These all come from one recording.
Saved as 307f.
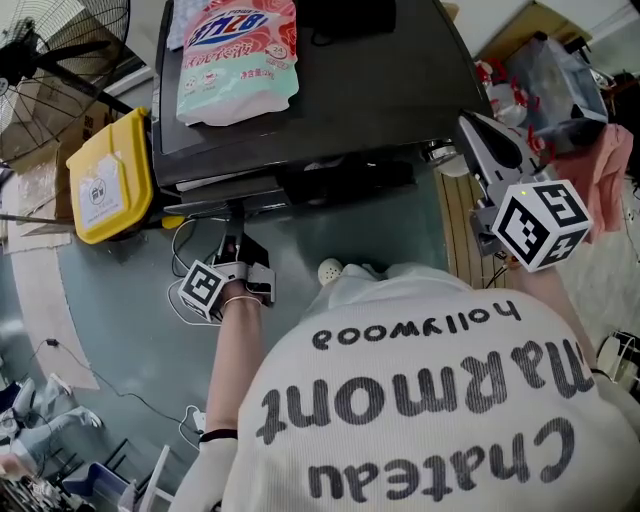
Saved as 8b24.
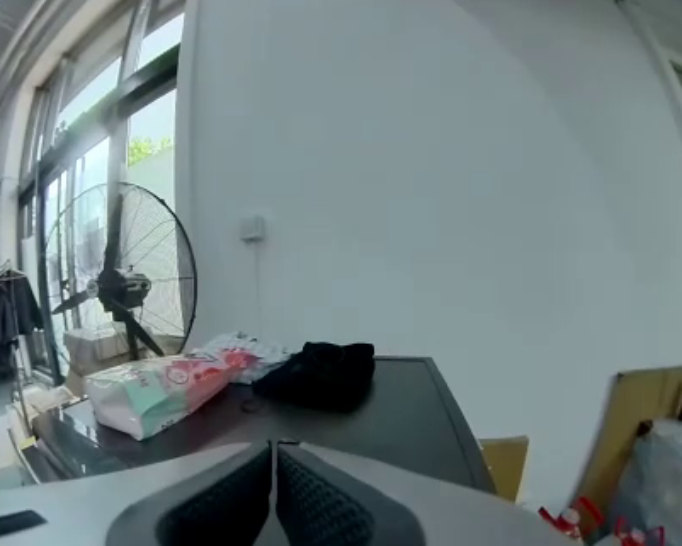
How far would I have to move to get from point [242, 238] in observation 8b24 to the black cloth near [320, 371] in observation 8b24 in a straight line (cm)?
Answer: 67.6cm.
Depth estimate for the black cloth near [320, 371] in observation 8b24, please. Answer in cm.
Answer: 41.9cm.
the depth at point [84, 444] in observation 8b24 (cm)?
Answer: 17.1cm.
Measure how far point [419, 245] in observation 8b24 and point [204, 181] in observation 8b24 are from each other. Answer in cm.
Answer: 85.8cm.
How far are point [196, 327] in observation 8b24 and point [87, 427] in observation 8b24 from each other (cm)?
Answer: 81.2cm.
